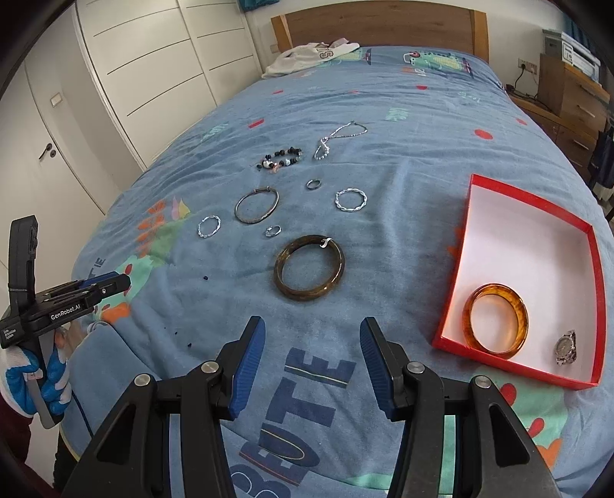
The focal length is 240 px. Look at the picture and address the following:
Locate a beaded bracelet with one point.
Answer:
(282, 158)

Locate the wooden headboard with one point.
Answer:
[379, 23]

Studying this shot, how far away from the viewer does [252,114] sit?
1.957ft

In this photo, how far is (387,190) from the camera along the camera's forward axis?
273mm

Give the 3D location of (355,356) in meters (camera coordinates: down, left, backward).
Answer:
(0.080, -0.037, -0.186)

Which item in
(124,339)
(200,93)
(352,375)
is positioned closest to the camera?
(352,375)

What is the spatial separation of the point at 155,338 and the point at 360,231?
0.899 feet

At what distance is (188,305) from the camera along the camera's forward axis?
25.6 cm

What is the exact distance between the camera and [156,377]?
0.202 metres

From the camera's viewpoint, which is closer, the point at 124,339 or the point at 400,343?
the point at 400,343

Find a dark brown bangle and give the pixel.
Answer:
(309, 267)

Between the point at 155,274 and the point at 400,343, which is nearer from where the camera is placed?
the point at 400,343

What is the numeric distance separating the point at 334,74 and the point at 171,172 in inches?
32.50

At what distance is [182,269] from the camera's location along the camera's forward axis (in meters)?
0.294

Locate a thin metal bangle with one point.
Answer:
(256, 204)

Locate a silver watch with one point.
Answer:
(566,348)

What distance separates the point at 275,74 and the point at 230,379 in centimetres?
154.4

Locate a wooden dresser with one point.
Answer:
(571,100)

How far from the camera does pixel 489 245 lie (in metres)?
0.209

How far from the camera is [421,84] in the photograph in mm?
588

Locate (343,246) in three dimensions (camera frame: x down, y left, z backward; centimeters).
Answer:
(-1.6, -3.3, -24.7)

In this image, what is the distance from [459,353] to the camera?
0.503 ft

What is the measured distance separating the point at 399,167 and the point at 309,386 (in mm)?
292
